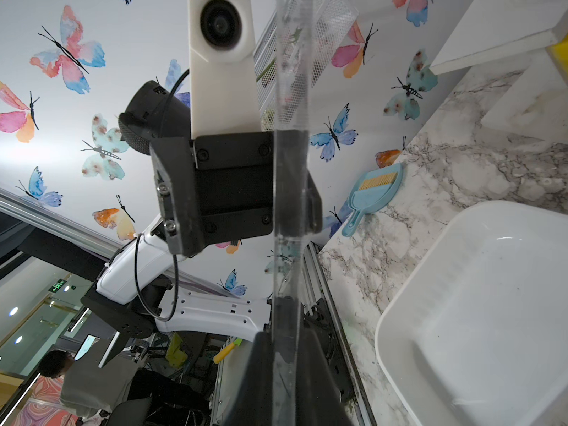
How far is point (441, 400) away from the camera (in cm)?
29.4

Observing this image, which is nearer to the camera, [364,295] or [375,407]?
[375,407]

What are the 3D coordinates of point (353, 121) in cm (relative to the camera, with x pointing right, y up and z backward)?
(17.6, 21.8, -61.3)

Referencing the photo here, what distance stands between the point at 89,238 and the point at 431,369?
2.656ft

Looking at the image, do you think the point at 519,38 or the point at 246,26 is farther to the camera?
the point at 519,38

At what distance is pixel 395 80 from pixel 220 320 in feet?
2.06

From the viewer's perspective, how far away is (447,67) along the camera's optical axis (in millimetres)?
338

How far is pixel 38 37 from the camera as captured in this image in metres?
0.48

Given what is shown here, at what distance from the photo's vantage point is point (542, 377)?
9.36 inches

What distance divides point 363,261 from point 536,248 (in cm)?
27.5

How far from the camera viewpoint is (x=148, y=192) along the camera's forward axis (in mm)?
627

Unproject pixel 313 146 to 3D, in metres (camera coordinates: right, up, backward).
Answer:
(0.077, 0.163, -0.628)

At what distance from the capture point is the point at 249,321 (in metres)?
0.40

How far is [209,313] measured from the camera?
39.5 centimetres

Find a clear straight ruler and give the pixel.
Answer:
[290, 111]

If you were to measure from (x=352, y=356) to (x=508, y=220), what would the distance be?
312 millimetres

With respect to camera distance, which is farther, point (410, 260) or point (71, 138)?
point (71, 138)

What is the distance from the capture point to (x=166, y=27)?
493mm

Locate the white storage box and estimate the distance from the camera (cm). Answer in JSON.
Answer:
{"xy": [489, 312], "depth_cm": 29.6}
